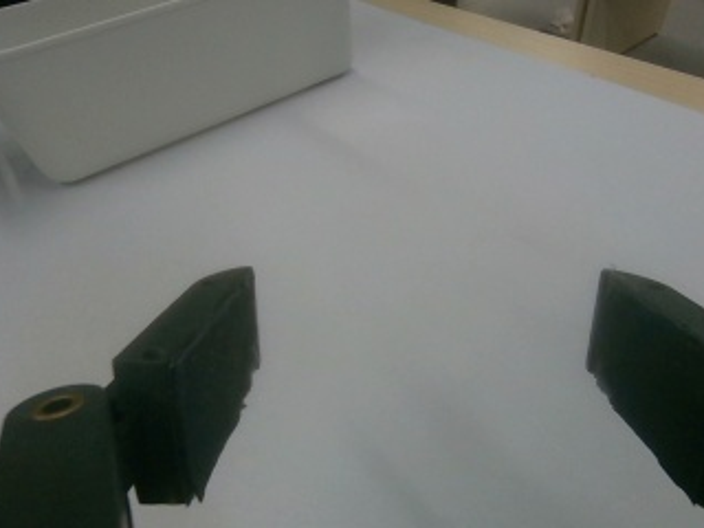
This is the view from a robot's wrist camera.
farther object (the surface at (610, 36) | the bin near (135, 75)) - The surface at (610, 36)
